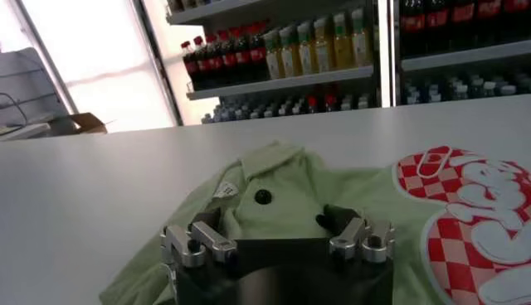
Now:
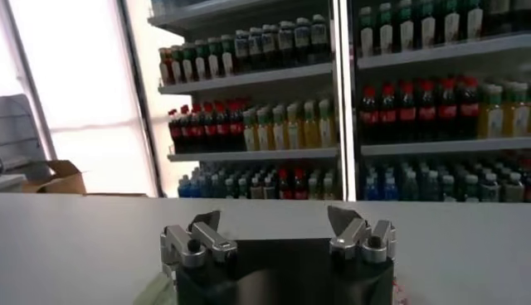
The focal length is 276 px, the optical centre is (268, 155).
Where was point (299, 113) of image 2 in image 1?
[328, 28]
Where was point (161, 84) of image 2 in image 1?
[169, 13]
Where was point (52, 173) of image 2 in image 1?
[78, 127]
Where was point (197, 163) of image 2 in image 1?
[218, 100]
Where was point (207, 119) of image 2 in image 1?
[223, 48]
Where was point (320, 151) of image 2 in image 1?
[354, 71]
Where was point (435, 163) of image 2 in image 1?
[490, 74]
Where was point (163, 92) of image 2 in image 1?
[173, 22]
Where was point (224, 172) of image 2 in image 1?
[247, 107]
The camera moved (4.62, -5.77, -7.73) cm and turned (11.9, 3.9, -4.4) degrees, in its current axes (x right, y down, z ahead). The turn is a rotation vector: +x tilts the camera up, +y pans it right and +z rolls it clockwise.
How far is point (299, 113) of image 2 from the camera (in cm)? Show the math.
Same point in image 1: (328, 28)
Lens distortion: small
Corrected for the turn = (328, 28) rotated by (-11.9, -3.9, 4.4) degrees = (312, 97)
Disparity in y = 97 - 113 = -16 px
Pixels from centre = 97 - 155 = -58 px
Depth = (focal length * move down - pixels from centre * move ahead) / disparity = (276 * (-5.77) - (-58) * (-7.73)) / (-16) = (-1592.52 - 448.34) / (-16) = -2040.86 / (-16) = 127.6 cm
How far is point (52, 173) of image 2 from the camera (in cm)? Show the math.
Same point in image 1: (78, 127)
Lens distortion: small
Corrected for the turn = (78, 127) rotated by (-11.9, -3.9, 4.4) degrees = (51, 169)
Disparity in y = 169 - 173 = -4 px, too small to triangulate
Depth by eye: about 264.5 cm
